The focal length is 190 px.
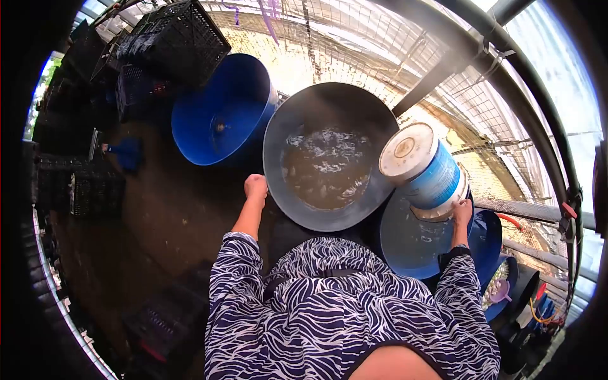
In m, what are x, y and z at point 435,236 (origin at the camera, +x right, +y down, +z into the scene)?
(0.652, 0.254, 0.863)

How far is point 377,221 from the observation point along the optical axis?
737 mm

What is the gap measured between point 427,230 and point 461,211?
18.25 inches

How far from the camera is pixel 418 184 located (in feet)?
1.74

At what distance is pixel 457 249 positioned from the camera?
378mm

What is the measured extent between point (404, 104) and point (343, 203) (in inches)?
25.64

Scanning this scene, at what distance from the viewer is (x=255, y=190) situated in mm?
477

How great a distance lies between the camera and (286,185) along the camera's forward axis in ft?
3.60

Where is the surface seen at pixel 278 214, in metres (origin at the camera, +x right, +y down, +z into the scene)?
(-0.161, 0.114, 0.867)

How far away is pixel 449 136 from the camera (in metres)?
1.64

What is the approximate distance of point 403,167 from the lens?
1.719 feet

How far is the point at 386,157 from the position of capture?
637 mm

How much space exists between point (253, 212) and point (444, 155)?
563 millimetres

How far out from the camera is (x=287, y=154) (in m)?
1.08

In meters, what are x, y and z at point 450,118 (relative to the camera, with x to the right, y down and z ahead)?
(1.468, -0.755, 1.596)

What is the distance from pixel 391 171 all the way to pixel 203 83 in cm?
92.6
